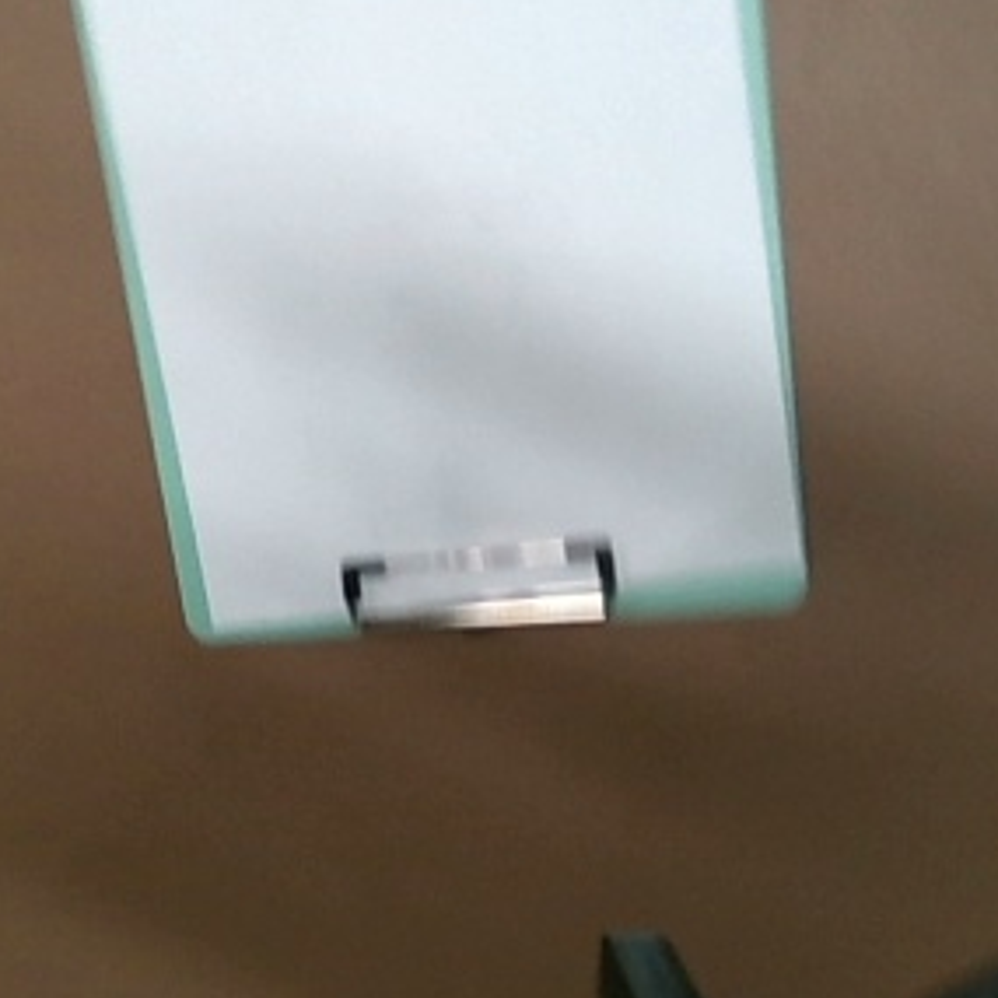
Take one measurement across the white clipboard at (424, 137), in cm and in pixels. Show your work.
True size ~ 22.1 cm
Opposite edges: (105, 164), (765, 110)
Apparent size = sqrt((765 - 105)**2 + (164 - 110)**2) = 662 px
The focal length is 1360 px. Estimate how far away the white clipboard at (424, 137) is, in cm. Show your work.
Distance = focal length * true size / apparent size = 1360 * 22.1 / 662 = 45.4 cm
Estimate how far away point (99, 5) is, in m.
0.465
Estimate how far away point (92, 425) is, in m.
0.505
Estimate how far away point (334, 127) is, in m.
0.455
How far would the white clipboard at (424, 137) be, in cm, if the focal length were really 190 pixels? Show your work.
Distance = focal length * true size / apparent size = 190 * 22.1 / 662 = 6.3 cm
